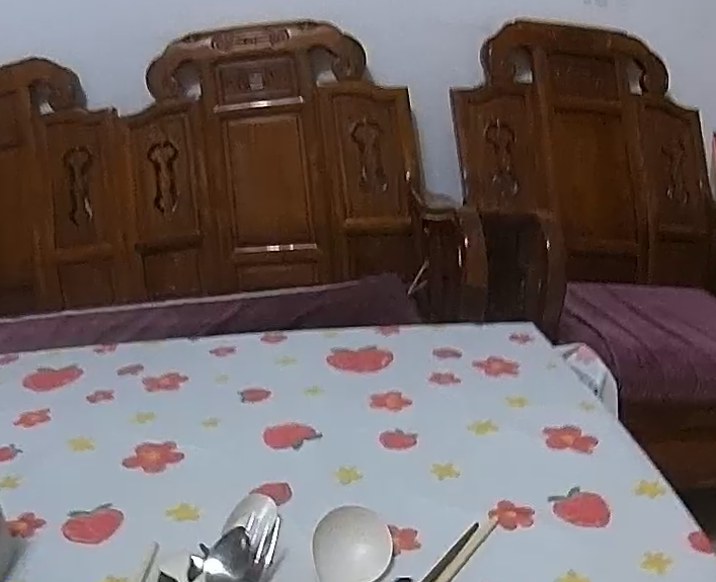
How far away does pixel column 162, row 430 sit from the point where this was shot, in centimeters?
57.2 centimeters

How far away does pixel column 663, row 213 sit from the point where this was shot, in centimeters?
147.9 centimeters

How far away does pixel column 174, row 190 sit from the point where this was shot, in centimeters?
144.3 centimeters

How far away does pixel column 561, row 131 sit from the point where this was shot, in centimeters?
147.3 centimeters

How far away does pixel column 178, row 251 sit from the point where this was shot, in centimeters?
143.9 centimeters

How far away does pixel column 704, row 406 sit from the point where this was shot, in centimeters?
91.4 centimeters

